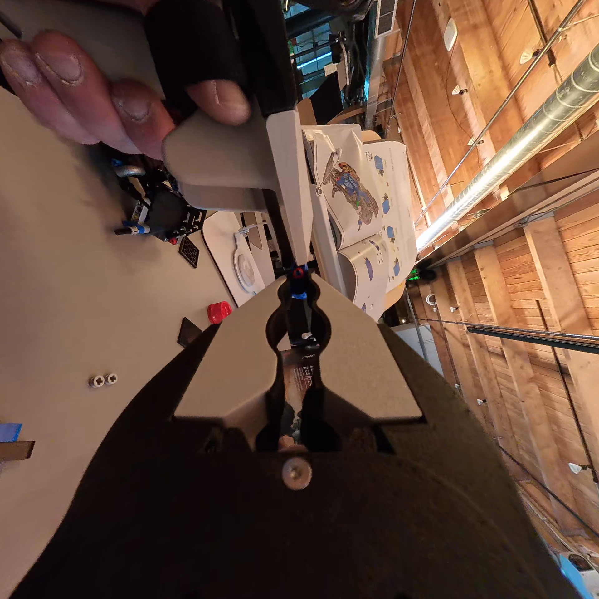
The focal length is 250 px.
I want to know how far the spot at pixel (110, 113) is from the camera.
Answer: 115 mm
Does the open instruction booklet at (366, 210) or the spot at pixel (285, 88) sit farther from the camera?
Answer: the open instruction booklet at (366, 210)
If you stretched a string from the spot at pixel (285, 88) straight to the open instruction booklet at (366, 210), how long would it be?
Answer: 346 mm
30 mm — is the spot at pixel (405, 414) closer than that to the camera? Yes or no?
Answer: no
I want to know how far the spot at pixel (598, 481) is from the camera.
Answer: 3157 mm
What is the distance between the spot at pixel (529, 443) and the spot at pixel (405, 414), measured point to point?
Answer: 6350 mm
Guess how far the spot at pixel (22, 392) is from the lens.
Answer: 134 mm
